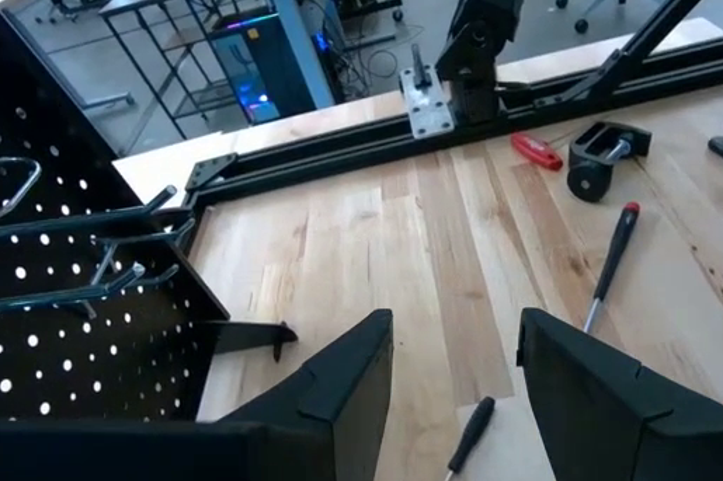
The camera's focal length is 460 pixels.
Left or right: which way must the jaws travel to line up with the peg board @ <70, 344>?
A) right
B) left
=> B
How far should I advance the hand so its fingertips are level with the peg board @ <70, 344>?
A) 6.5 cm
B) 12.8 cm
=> B
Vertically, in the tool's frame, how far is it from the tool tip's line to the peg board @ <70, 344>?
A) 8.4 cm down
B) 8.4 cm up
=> A
